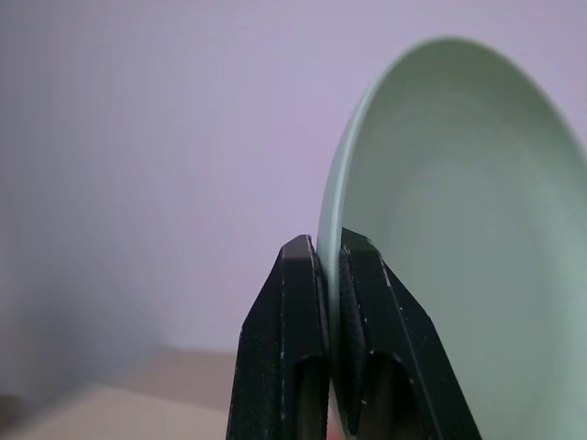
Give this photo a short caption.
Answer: Black gripper holding a pale green plate
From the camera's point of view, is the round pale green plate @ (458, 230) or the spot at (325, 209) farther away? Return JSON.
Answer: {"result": "round pale green plate @ (458, 230)"}
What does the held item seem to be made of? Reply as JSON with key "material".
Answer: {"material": "ceramic or plastic"}
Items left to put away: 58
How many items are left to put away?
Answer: There are 58 items left to put away.
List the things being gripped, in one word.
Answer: Plate
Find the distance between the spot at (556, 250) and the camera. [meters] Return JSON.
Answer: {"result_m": 0.175}
